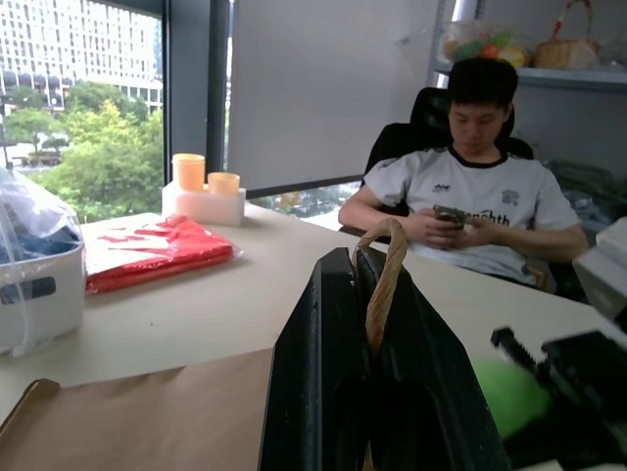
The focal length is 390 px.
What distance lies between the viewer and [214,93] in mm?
1044

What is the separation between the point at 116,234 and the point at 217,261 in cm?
15.4

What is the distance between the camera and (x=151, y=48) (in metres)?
1.058

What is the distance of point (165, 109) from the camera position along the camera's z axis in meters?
1.133

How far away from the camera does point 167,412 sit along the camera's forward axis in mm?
312

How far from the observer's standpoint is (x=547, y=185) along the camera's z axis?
1.029 metres

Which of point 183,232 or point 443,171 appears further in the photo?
point 443,171

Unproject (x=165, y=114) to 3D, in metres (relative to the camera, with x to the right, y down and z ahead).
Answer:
(-0.442, -0.361, 1.137)

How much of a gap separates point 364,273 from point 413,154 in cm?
113.9

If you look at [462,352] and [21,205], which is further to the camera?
[21,205]

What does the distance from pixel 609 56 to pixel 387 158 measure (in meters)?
0.851

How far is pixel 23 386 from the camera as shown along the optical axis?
0.316 metres

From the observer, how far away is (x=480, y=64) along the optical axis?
98.8cm

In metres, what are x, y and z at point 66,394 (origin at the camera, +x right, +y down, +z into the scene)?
(-0.211, 0.135, 0.323)

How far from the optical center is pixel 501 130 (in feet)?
3.649

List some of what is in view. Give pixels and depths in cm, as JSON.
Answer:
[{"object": "person", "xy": [470, 195], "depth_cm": 104.5}]

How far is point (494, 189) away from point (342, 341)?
1.098m

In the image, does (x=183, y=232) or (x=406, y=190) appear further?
(x=406, y=190)
